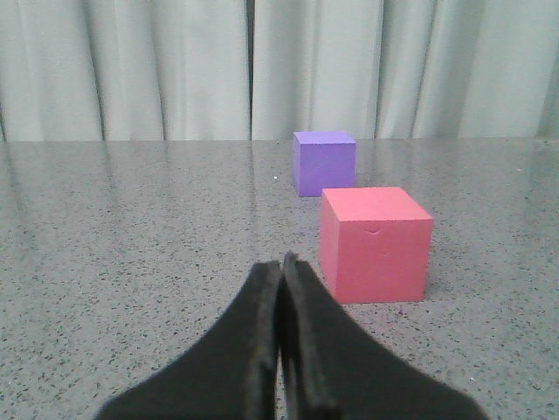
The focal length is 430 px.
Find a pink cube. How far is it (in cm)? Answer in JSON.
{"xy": [376, 231], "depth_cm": 26.7}
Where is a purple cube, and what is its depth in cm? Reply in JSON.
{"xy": [323, 153], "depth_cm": 45.3}
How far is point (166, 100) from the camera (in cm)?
70.4
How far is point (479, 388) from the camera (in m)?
0.22
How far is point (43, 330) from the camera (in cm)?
25.9
